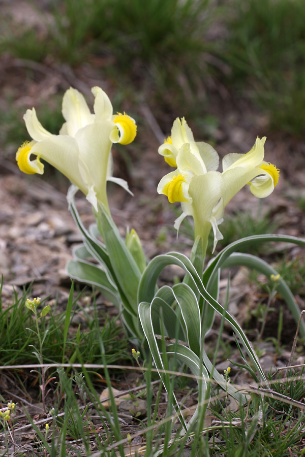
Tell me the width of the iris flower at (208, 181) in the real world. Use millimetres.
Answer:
55 millimetres, roughly.
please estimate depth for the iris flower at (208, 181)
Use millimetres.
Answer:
About 286 millimetres.
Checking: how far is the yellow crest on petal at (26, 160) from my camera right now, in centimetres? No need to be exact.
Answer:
I'd estimate 31 centimetres.
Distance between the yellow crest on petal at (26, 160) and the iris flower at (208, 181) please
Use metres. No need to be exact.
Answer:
It comes to 0.09 metres.
